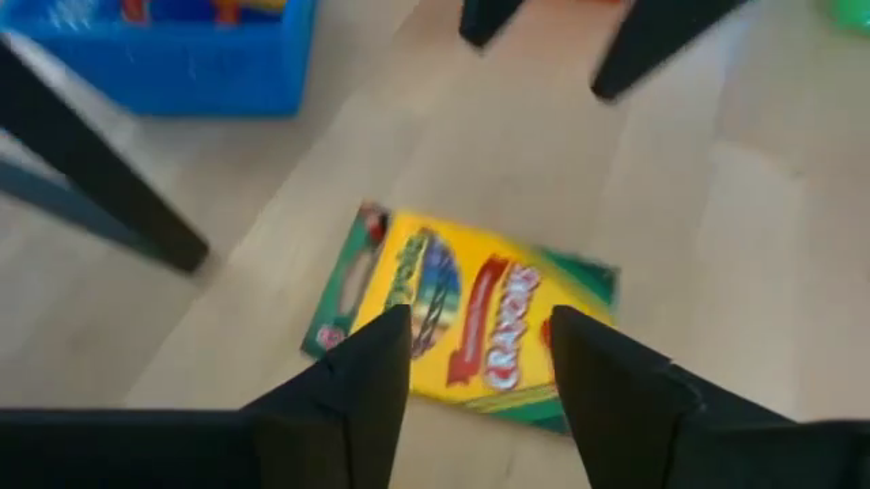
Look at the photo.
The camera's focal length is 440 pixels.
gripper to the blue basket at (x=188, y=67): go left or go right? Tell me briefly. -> My answer: left.
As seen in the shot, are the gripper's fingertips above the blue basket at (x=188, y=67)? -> No.
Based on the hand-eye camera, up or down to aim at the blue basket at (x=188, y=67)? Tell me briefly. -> Up, in its own frame.
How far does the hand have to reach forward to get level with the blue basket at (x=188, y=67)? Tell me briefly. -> About 103 mm, forward only.
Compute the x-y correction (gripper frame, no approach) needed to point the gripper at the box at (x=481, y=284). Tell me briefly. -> The gripper should go 7 mm right and 21 mm down.
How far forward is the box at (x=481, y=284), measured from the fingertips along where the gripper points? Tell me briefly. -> Roughly 70 mm ahead of the tips.
